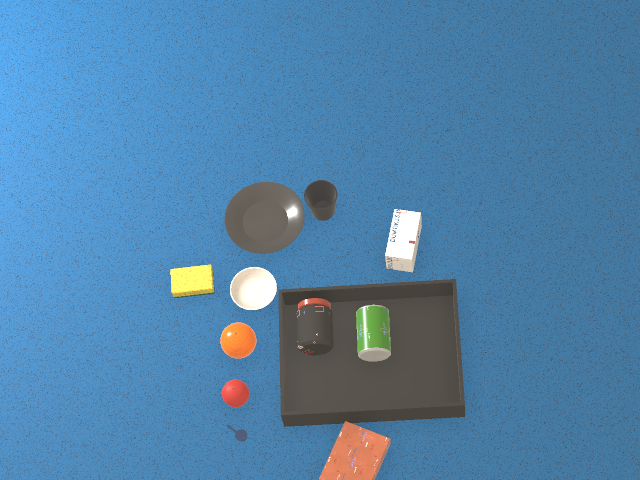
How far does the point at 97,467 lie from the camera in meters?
3.649

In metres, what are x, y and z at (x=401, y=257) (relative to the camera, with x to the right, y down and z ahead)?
(0.184, 0.040, 3.733)

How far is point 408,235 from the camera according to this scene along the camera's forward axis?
375.5 cm

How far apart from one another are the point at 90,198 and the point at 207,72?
1.424 feet

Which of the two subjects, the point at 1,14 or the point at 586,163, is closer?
the point at 586,163

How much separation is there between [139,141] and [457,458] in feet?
3.625

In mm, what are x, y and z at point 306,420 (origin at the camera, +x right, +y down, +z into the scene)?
(-30, 396, 3622)

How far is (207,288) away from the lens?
12.412 ft

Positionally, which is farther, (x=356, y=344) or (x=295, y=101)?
(x=295, y=101)

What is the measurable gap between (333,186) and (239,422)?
1.930ft

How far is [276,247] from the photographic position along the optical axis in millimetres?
3828

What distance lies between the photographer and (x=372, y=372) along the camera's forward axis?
3691 millimetres

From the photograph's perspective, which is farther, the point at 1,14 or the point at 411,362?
the point at 1,14

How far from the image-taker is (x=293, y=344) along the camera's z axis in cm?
373.6

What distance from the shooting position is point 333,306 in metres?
3.768

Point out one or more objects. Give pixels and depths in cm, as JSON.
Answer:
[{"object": "bowl", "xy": [253, 288], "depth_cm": 380.3}, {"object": "cup", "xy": [321, 199], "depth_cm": 388.4}]

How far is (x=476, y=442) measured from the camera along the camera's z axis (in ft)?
11.825

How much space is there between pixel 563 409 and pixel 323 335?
0.552 metres
